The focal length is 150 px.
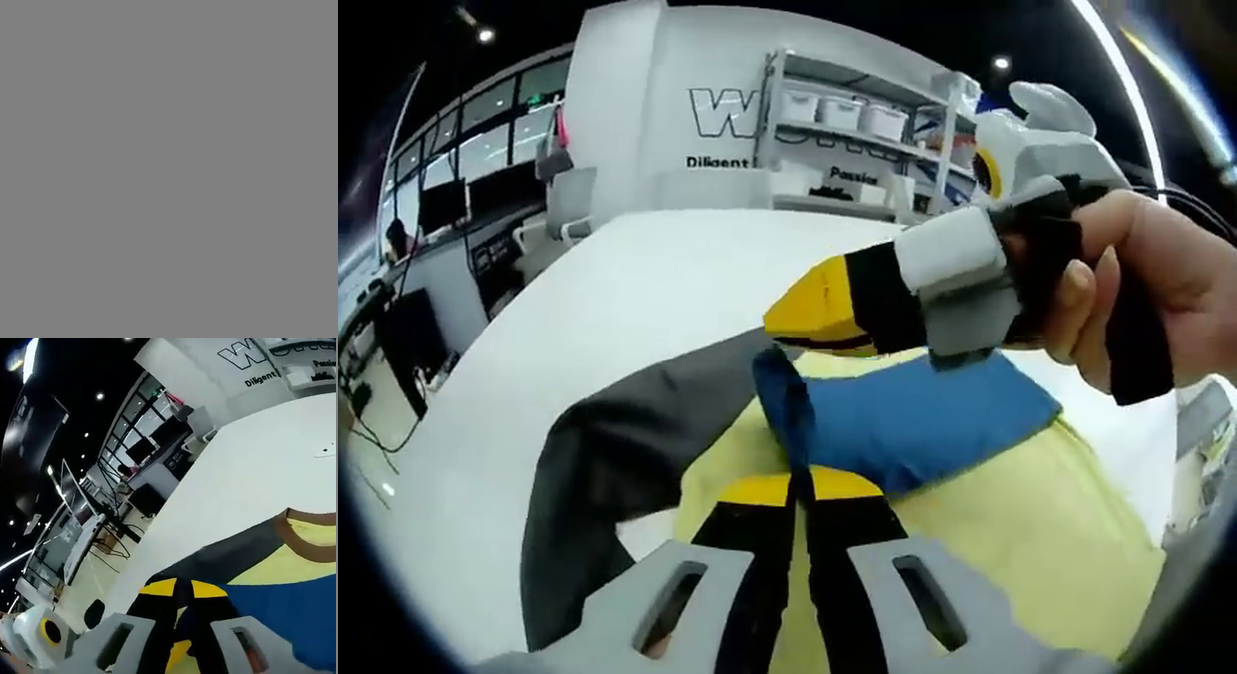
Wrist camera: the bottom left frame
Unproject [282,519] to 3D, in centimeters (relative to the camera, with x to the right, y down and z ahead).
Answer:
(15.0, 1.6, 15.2)

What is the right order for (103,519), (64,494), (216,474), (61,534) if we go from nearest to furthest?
(216,474), (103,519), (64,494), (61,534)

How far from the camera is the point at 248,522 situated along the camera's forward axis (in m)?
0.20

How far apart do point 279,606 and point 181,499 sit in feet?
1.25

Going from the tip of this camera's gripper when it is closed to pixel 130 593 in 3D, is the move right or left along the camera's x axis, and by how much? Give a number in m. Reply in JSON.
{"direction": "left", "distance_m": 0.113}

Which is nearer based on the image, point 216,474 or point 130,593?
point 130,593

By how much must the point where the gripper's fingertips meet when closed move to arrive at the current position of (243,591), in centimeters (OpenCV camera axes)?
(6.1, 3.5, 0.8)

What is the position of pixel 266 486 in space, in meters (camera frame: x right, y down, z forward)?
(0.176, -0.037, 0.223)

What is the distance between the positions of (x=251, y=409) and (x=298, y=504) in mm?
828

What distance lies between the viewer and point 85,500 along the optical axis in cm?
43.0

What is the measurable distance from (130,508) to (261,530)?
169.82 inches

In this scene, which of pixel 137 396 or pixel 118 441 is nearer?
pixel 137 396

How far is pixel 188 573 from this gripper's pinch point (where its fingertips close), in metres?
0.08

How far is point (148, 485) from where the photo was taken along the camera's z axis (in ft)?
7.88

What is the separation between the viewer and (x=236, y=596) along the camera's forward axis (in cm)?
13.2

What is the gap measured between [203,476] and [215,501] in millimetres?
169

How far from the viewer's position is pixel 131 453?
2517 mm

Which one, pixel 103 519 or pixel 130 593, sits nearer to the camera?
pixel 130 593

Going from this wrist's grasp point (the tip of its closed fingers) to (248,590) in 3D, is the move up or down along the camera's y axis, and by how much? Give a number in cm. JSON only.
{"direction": "down", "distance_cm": 3.3}

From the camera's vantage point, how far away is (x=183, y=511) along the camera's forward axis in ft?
1.25

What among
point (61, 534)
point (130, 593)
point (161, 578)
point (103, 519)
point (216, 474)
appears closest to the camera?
point (161, 578)

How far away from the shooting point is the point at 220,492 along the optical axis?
316 mm

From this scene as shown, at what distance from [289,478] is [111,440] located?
545.6cm

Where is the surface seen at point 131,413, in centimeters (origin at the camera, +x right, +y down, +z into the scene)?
(-107.2, -256.5, 345.9)

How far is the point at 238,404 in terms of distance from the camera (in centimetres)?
67.7

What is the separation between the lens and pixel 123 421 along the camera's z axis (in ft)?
12.40

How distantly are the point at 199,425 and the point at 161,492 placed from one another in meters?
1.19
